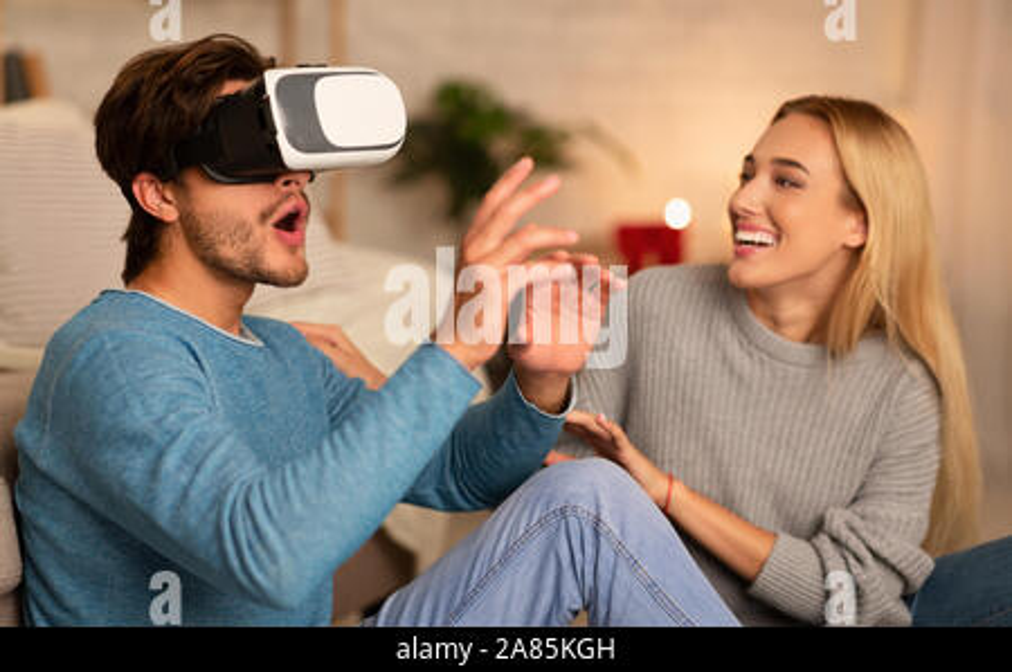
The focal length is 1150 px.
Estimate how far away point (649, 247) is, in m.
3.562
